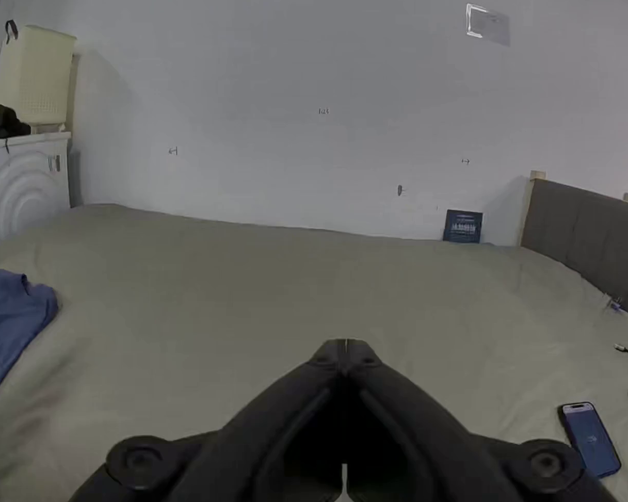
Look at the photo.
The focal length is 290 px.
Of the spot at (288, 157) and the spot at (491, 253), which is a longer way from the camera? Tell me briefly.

Farther: the spot at (288, 157)

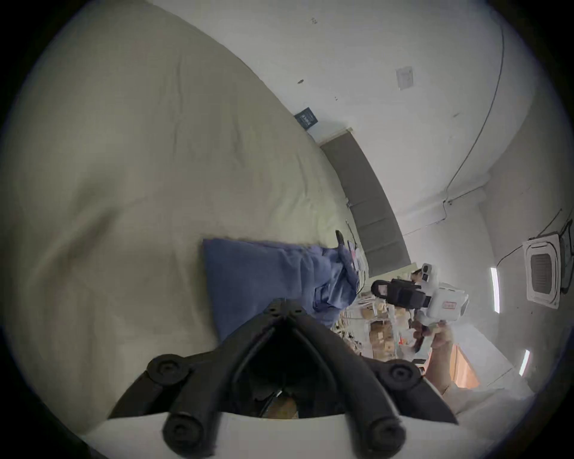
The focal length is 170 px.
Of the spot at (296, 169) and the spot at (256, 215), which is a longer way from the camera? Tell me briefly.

Farther: the spot at (296, 169)

